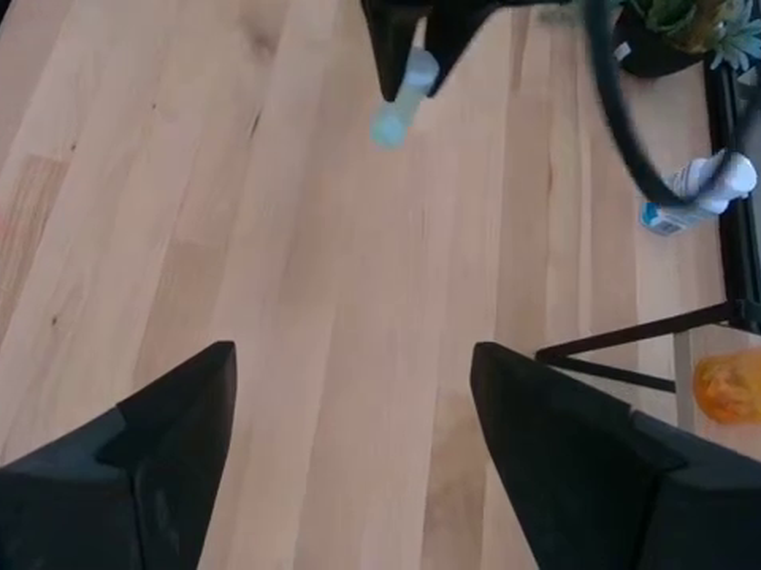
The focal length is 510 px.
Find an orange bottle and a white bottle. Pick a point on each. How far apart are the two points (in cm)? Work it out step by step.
Orange bottle: at (752, 382), depth ≈ 26.6 cm
White bottle: at (666, 220), depth ≈ 48.7 cm
Difference in the image plane ≈ 15.8 cm
Depth difference = 48.7 - 26.6 = 22.1 cm
Straight-line distance = sqrt(difference in the image plane^2 + depth difference^2) = sqrt(15.8^2 + 22.1^2) = 27.2 cm
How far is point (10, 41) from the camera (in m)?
0.439
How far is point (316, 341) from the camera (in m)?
0.408
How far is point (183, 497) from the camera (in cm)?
7.5
